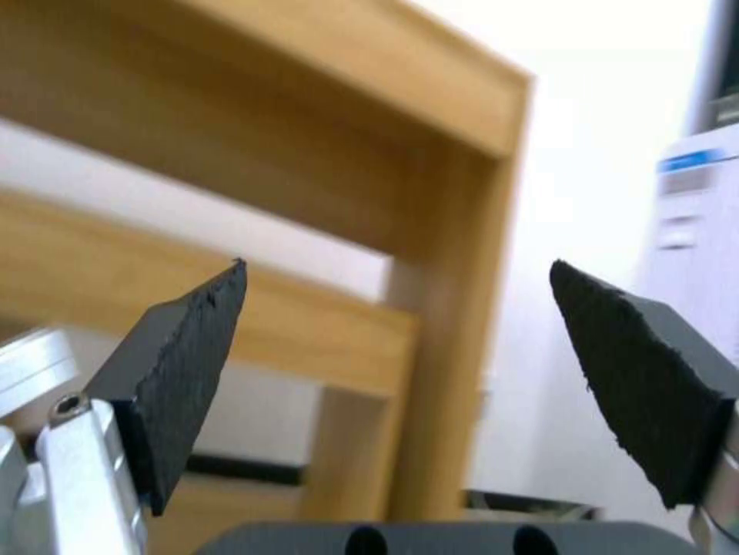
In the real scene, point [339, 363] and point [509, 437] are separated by 42.0 in, point to point.
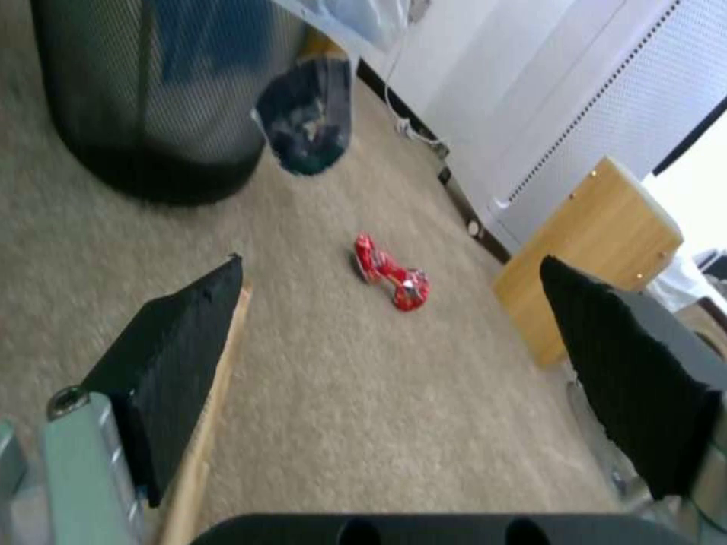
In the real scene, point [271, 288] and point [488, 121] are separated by 45.7 in, point to point.
